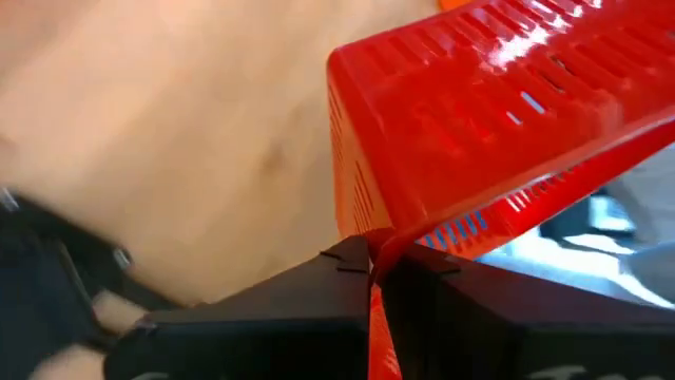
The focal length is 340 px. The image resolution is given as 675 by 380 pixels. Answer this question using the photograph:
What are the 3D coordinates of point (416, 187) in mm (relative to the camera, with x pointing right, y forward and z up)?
(18, 82, 1)

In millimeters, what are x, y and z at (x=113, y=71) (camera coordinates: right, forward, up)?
(-237, 353, 127)

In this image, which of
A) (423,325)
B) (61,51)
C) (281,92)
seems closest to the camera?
(423,325)

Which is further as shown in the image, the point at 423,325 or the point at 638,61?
the point at 638,61

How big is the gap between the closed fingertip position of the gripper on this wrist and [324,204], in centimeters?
43.3

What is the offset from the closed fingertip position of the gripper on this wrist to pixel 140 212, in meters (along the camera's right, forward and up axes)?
(-0.232, 0.267, -0.003)

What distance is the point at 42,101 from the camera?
32.0 cm

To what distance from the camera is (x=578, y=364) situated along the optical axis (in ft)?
0.122

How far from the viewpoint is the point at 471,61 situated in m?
0.101

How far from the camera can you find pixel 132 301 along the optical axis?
360mm

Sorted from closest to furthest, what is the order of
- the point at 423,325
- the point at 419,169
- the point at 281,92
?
the point at 423,325, the point at 419,169, the point at 281,92

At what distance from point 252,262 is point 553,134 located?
17.05 inches

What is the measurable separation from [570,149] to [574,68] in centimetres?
3.0

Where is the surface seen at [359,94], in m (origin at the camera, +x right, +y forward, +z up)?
(0.006, 0.100, 0.029)

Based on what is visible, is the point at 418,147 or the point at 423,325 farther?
the point at 418,147

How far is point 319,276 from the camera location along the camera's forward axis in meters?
0.064

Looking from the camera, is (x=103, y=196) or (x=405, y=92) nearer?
(x=405, y=92)

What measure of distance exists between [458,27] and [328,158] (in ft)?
1.428

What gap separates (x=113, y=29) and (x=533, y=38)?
40.5cm

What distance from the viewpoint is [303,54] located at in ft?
1.637

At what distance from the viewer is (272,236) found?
0.484 m

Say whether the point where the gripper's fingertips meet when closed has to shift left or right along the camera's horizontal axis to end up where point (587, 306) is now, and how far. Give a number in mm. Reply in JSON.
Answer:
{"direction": "right", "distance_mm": 25}

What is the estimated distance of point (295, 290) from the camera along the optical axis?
0.054 metres

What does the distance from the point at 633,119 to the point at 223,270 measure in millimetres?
438

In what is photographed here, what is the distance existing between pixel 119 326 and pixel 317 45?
1.458 ft

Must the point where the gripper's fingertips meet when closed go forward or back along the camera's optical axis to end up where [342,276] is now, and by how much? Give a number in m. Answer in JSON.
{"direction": "back", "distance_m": 0.045}

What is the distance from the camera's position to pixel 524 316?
4.4cm
